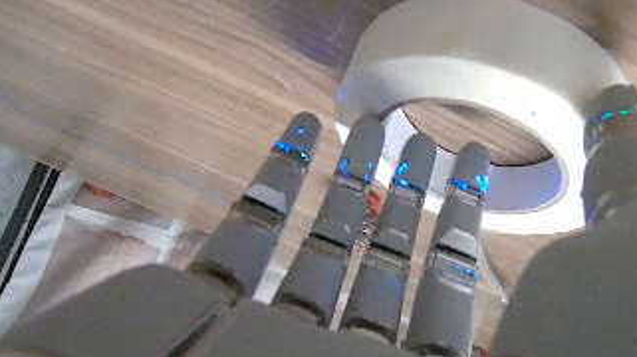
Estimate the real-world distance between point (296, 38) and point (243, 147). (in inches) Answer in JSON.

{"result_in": 4.5}

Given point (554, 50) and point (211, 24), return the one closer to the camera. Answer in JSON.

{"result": "point (554, 50)"}

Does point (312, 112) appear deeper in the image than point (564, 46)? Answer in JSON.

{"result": true}

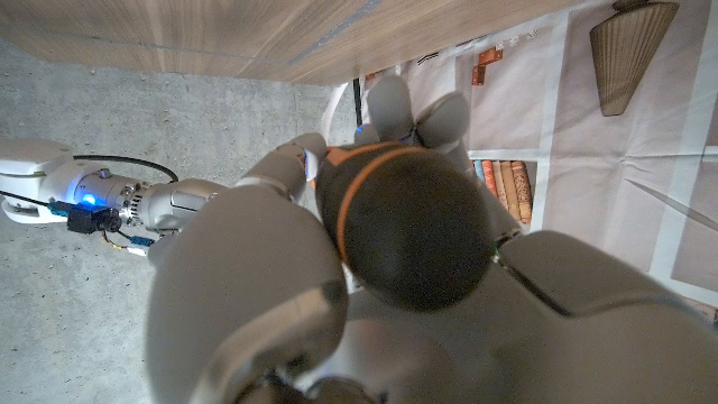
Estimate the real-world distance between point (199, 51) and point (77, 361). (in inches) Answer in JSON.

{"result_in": 32.1}

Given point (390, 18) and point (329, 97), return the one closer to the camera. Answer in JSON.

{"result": "point (390, 18)"}

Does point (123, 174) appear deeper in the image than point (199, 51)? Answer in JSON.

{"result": true}

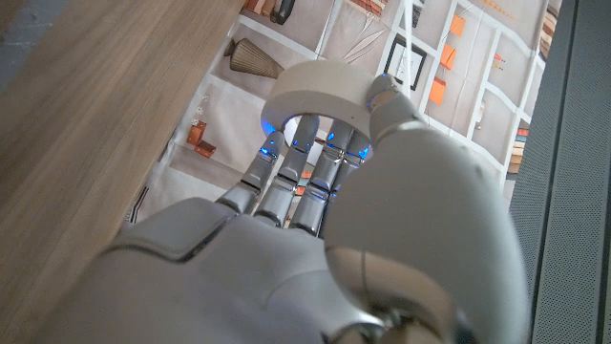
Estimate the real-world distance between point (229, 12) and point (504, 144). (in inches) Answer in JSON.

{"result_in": 30.7}

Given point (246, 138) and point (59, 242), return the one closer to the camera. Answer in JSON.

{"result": "point (59, 242)"}

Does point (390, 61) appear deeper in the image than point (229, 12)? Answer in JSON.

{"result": true}

